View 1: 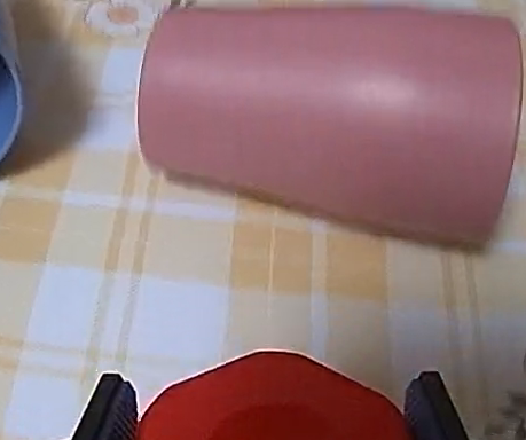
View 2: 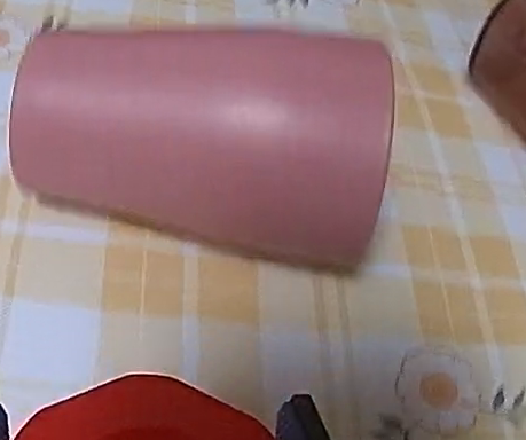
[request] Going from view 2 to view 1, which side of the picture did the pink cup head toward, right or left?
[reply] right
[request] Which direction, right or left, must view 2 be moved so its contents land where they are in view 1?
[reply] right
